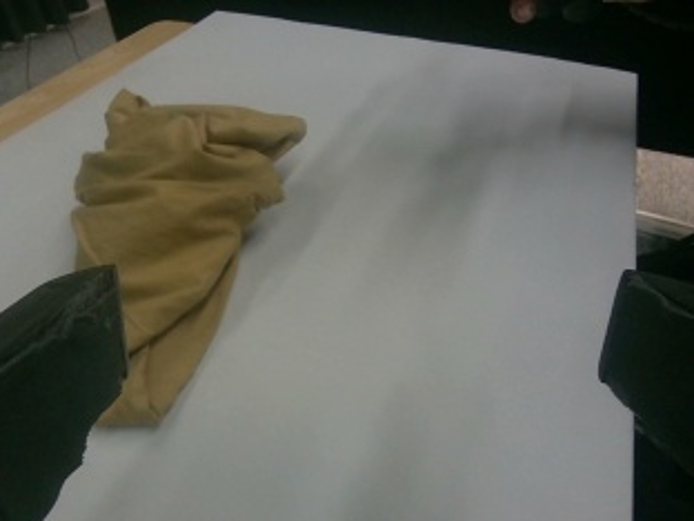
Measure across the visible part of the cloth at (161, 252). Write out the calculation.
True span ≈ 10.1 cm
Edges: (74, 209), (230, 286)
Span in pixels = √((230 - 74)² + (286 - 209)²) = 174 px
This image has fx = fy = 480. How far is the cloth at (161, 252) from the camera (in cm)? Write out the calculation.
Depth = focal length · true span / span in pixels = 480 · 10.1 / 174 = 27.9 cm
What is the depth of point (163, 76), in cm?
50.4
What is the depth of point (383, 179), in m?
0.369
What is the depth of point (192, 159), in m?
0.274
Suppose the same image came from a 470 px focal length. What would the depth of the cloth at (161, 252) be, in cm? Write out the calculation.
Depth = focal length · true span / span in pixels = 470 · 10.1 / 174 = 27.3 cm
